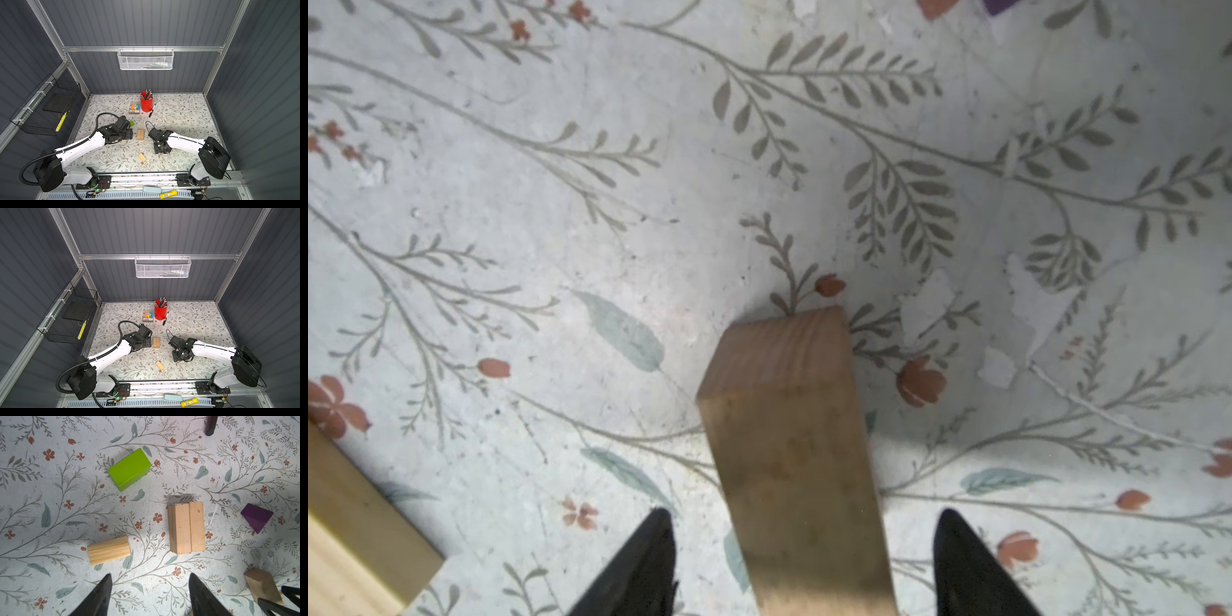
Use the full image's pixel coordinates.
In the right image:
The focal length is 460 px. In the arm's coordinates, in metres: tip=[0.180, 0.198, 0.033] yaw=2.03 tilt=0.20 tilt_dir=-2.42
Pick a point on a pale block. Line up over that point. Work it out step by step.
Pale block: at (798, 476)
Going straight down, the gripper lands at: (801, 534)
Gap right in the image ≈ 0.000 m
Gap up in the image ≈ 0.016 m
Image right, in the arm's axes = (cos(yaw), sin(yaw)) = (cos(2.03), sin(2.03)) = (-0.443, 0.896)
Image up, in the arm's axes = (-sin(yaw), cos(yaw)) = (-0.896, -0.443)
Move = gap right × image right + gap up × image up = 0.000 × (-0.443, 0.896) + 0.016 × (-0.896, -0.443) = (-0.014, -0.007) m
New position = tip + move = (0.180, 0.198) + (-0.014, -0.007) = (0.166, 0.191) m
Length of the move = √((-0.014)² + (-0.007)²) = 0.016 m
Lined up before moving (within 0.02 m)? 0.016 < 0.02, so yes
